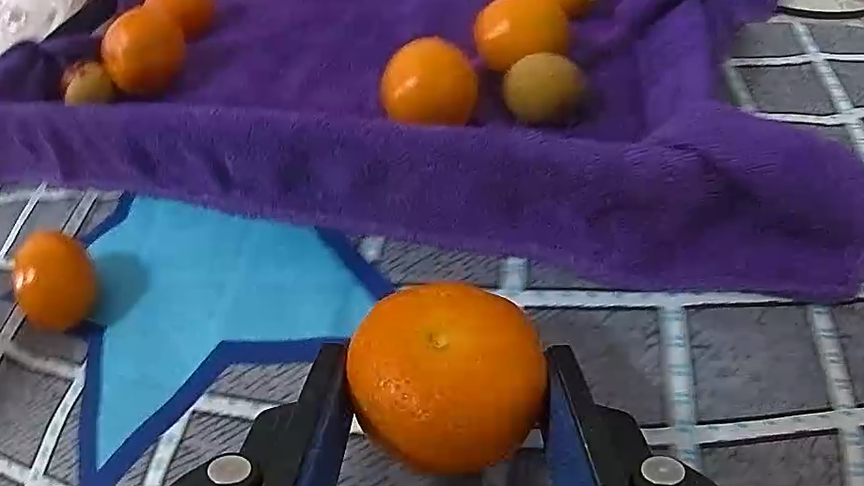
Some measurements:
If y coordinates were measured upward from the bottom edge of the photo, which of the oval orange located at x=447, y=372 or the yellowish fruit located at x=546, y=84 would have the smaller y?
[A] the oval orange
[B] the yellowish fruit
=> A
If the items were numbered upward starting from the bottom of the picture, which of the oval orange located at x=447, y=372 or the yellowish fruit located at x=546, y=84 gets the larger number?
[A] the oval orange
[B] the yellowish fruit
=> B
